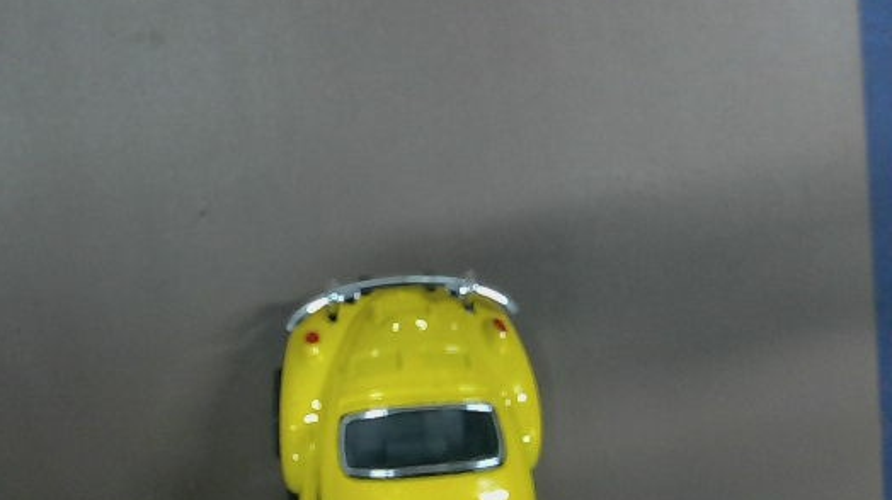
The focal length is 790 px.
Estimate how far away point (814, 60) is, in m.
0.165
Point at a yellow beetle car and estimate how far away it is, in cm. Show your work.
Pixel: (409, 403)
Edges: (295, 494), (533, 492)
Size in pixels = sqrt((533 - 295)^2 + (494 - 492)^2) = 238 px
Actual size ≈ 4.0 cm
Distance = focal length * actual size / size in pixels = 790 * 4.0 / 238 = 13.3 cm
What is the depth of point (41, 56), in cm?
15.3
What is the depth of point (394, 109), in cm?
16.0
